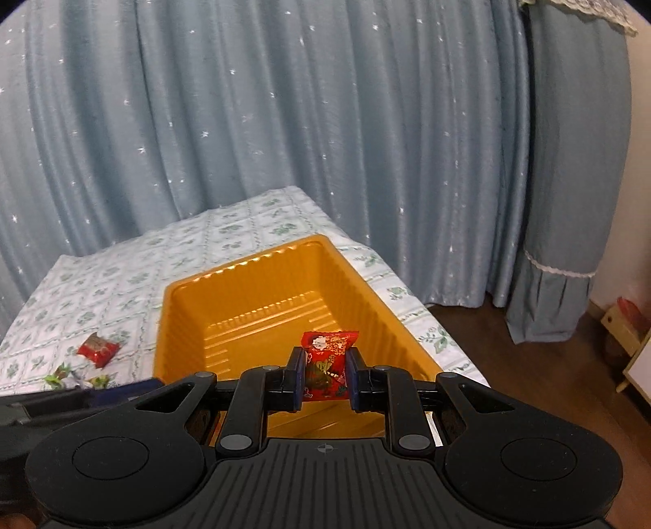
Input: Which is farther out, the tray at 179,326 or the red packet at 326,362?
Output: tray
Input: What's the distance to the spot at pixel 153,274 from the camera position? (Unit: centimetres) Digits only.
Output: 51.5
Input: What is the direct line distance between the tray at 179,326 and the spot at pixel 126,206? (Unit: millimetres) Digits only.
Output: 679
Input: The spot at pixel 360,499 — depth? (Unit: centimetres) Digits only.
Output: 4.2
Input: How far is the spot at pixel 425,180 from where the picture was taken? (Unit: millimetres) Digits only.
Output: 1010
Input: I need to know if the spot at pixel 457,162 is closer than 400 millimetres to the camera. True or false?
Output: false
